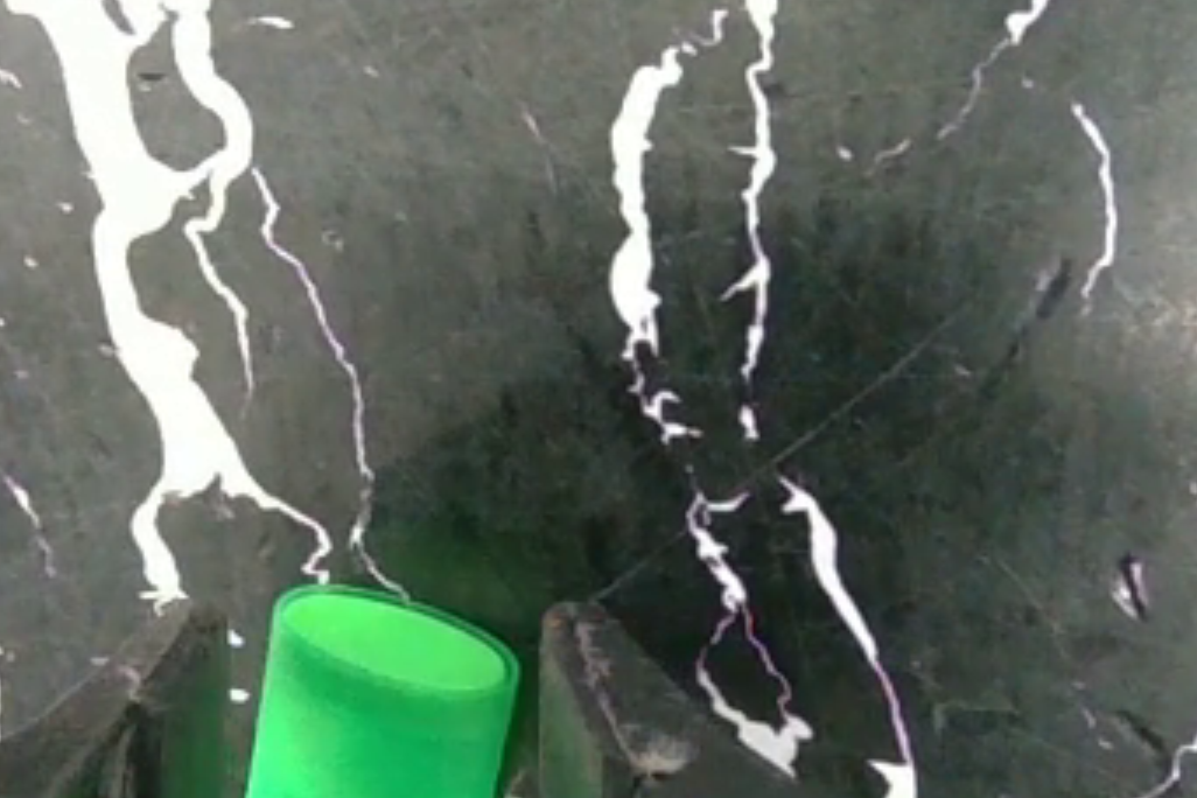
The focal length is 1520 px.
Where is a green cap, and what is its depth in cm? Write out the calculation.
Position in the image: (386, 691)
Edges: (258, 741), (496, 783)
Size in pixels = √((496 − 258)² + (783 − 741)²) = 242 px
Real size ≈ 2.5 cm
Distance = focal length × real size / size in pixels = 1520 × 2.5 / 242 = 15.7 cm
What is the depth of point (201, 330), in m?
0.156
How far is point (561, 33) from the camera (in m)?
0.132
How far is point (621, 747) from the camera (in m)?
0.100
